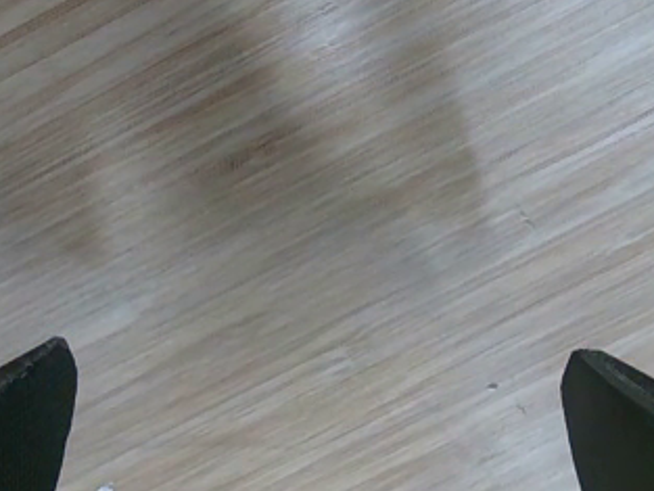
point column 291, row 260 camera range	7 inches
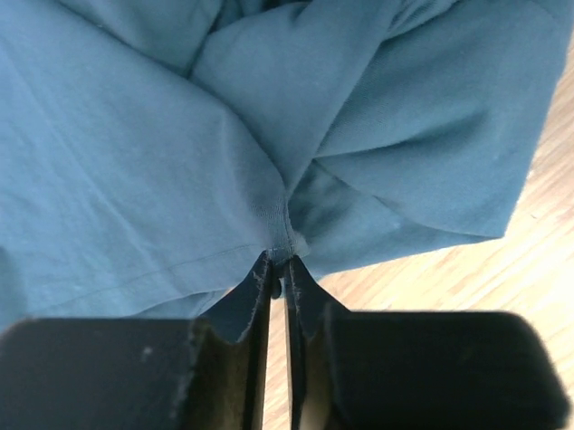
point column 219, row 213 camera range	7 inches
